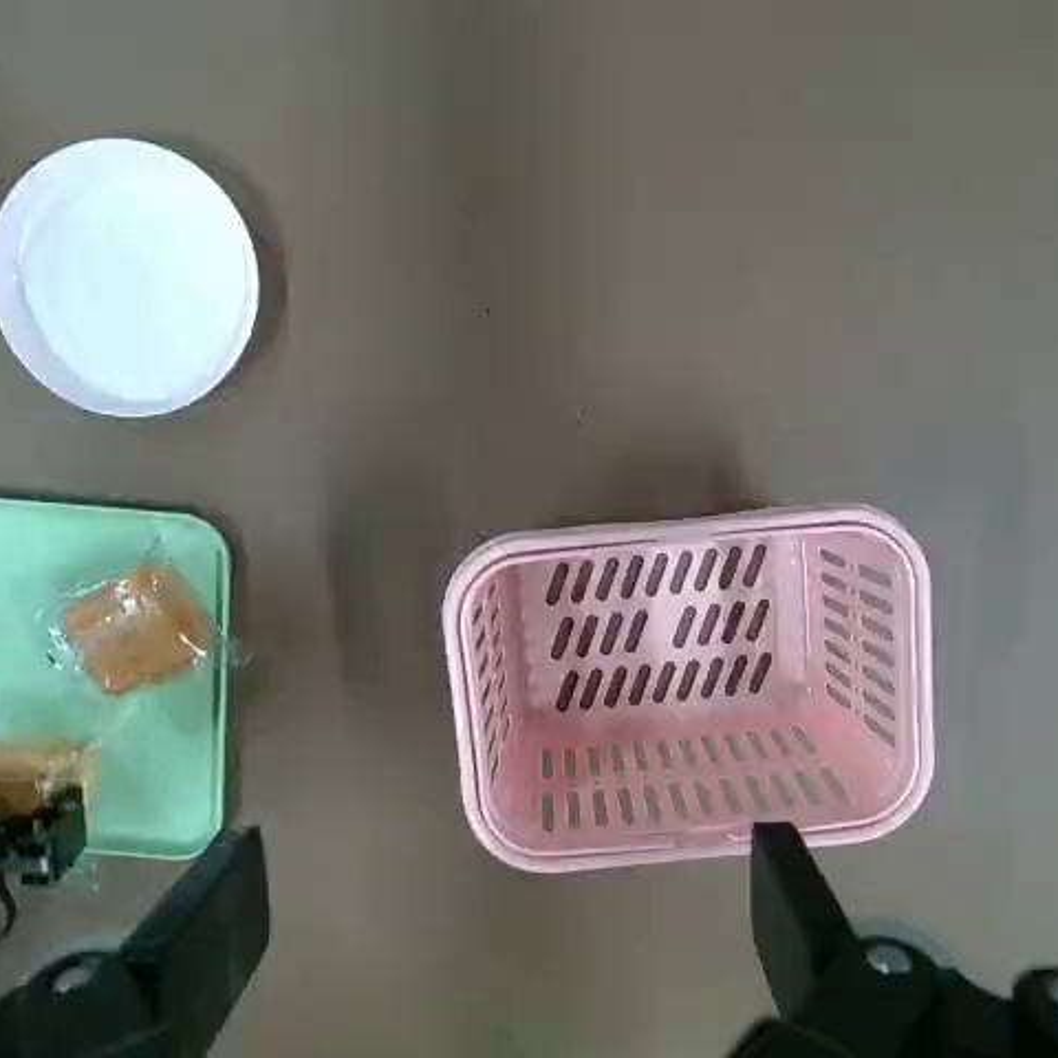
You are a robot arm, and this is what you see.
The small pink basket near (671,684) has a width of 27.6 cm.
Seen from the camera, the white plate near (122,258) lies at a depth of 59.0 cm.
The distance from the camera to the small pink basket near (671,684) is 64.3 cm.
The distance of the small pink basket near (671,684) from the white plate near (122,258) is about 49.6 cm.
